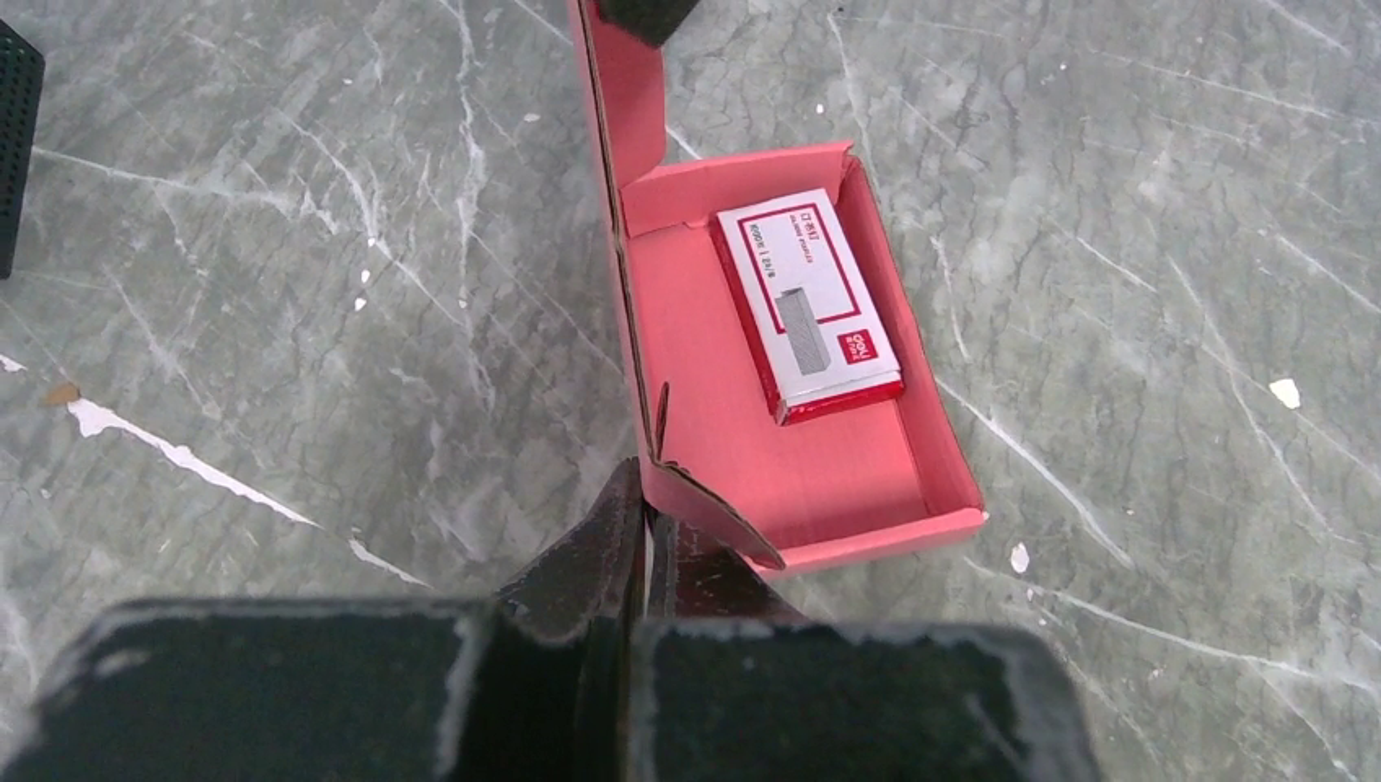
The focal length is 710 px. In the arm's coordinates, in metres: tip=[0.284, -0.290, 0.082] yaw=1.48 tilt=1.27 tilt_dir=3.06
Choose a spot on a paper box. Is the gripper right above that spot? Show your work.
Paper box: at (836, 489)
Spot straight below the gripper: (675, 536)
Offset right in the image ≈ 0.048 m
Offset up in the image ≈ 0.013 m
Image right, in the arm's axes = (cos(yaw), sin(yaw)) = (cos(1.48), sin(1.48)) = (0.091, 0.996)
Image up, in the arm's axes = (-sin(yaw), cos(yaw)) = (-0.996, 0.091)
Move = offset right · image right + offset up · image up = 0.048 · (0.091, 0.996) + 0.013 · (-0.996, 0.091) = (-0.009, 0.049) m
Target = tip + move = (0.284, -0.290) + (-0.009, 0.049) = (0.275, -0.241) m
Distance to move = √((-0.009)² + 0.049²) = 0.050 m
Lined up (within 0.02 m)? 0.050 ≥ 0.02, so no
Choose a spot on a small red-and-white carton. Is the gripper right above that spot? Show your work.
Small red-and-white carton: at (813, 325)
Spot straight below the gripper: (675, 536)
Offset right in the image ≈ 0.042 m
Offset up in the image ≈ 0.059 m
Image right, in the arm's axes = (cos(yaw), sin(yaw)) = (cos(1.48), sin(1.48)) = (0.091, 0.996)
Image up, in the arm's axes = (-sin(yaw), cos(yaw)) = (-0.996, 0.091)
Move = offset right · image right + offset up · image up = 0.042 · (0.091, 0.996) + 0.059 · (-0.996, 0.091) = (-0.055, 0.047) m
Target = tip + move = (0.284, -0.290) + (-0.055, 0.047) = (0.229, -0.243) m
Distance to move = √((-0.055)² + 0.047²) = 0.072 m
Lined up (within 0.02 m)? 0.072 ≥ 0.02, so no
